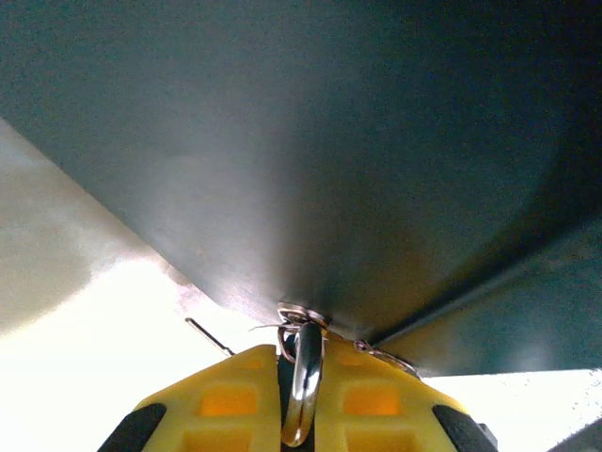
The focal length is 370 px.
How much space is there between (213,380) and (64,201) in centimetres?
4.9

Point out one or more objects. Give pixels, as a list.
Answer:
- metal hasp [300,314]

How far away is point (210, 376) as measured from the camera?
0.073 m

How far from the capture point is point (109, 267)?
0.100m

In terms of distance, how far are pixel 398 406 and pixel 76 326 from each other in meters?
0.084

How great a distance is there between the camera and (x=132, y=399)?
148 millimetres

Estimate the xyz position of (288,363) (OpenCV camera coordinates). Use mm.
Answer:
(-1, 29, 79)

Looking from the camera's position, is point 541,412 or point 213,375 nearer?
point 213,375

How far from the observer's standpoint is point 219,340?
22.8 centimetres

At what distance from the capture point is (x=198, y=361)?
20.5 cm

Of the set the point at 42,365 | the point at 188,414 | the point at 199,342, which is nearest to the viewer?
the point at 188,414

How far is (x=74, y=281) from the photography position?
0.090 metres

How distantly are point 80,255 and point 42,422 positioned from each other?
53 mm

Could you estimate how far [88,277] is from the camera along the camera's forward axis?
3.71 inches

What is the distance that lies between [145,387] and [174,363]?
0.067 ft

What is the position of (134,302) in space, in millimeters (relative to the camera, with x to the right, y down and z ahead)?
(-52, 24, 120)

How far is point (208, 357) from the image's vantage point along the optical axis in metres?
0.218
